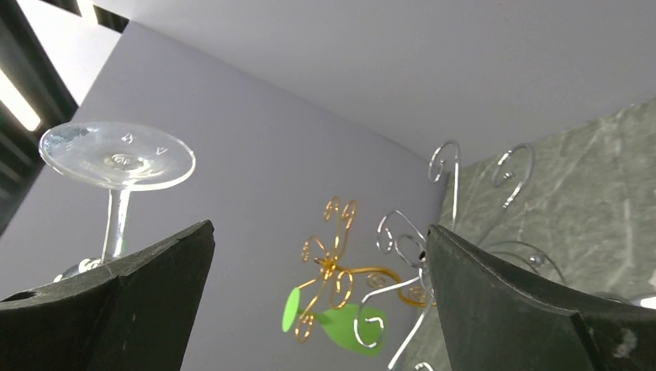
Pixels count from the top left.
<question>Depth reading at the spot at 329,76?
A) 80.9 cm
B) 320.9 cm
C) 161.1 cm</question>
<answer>A)</answer>
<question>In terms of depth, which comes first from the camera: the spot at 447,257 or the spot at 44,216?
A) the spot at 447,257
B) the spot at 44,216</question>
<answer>A)</answer>
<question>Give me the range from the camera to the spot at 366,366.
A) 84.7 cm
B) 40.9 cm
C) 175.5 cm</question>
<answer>A)</answer>
